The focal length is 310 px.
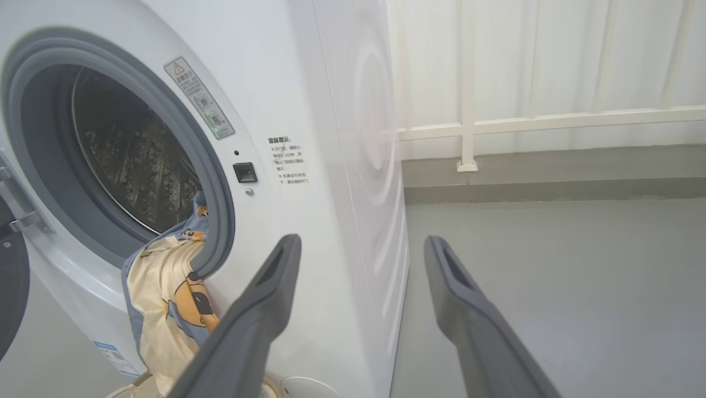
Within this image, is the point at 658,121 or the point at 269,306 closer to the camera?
the point at 269,306

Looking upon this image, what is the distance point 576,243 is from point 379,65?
72.8 centimetres

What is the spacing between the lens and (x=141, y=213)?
552 mm

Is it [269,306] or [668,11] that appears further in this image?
[668,11]

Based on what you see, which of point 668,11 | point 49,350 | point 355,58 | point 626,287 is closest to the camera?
point 355,58

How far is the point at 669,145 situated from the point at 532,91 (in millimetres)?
559

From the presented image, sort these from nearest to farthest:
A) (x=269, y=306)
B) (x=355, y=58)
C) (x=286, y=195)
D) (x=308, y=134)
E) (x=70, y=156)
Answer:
1. (x=269, y=306)
2. (x=308, y=134)
3. (x=286, y=195)
4. (x=355, y=58)
5. (x=70, y=156)

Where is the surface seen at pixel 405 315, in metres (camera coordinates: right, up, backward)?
(0.125, -0.277, -0.722)

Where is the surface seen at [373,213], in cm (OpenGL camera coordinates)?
(3.0, -2.3, -45.7)

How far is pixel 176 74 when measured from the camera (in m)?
0.301

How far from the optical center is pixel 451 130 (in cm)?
116.1

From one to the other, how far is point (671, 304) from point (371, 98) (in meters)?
0.738

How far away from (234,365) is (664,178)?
128.7 cm

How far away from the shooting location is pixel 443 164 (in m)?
1.282

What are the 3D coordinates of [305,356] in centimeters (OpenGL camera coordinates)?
(-6.9, -22.8, -43.2)

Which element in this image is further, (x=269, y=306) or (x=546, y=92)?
(x=546, y=92)

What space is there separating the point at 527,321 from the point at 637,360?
18.7 centimetres

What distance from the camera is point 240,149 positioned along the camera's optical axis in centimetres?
32.1

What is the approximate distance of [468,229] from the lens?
98.2 cm

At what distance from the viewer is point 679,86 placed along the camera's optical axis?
93.9cm

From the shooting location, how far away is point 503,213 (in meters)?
1.034

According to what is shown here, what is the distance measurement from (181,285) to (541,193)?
1072mm

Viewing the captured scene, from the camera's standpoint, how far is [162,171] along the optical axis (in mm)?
548
